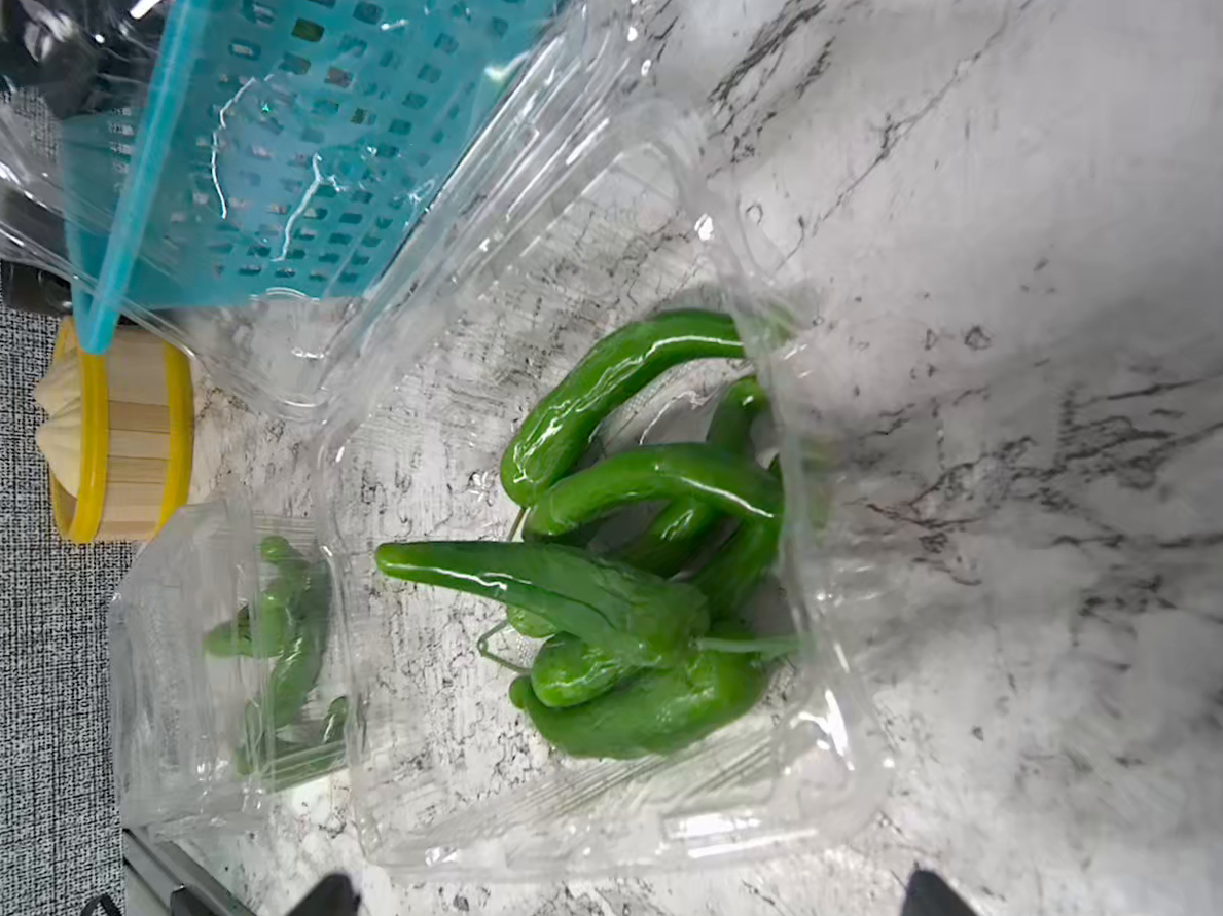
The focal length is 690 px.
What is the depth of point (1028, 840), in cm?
13.5
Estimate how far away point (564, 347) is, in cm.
23.4
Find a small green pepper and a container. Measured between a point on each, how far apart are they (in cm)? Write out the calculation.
Small green pepper: at (645, 349), depth ≈ 18.4 cm
Container: at (473, 803), depth ≈ 26.8 cm
Offset across the image ≈ 15.8 cm
Depth offset = 26.8 − 18.4 = 8.4 cm
Straight-line distance = √(offset across the image² + depth offset²) = √(15.8² + 8.4²) = 17.9 cm
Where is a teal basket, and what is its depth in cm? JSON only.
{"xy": [343, 52], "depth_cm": 20.4}
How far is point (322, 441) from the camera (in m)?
0.370
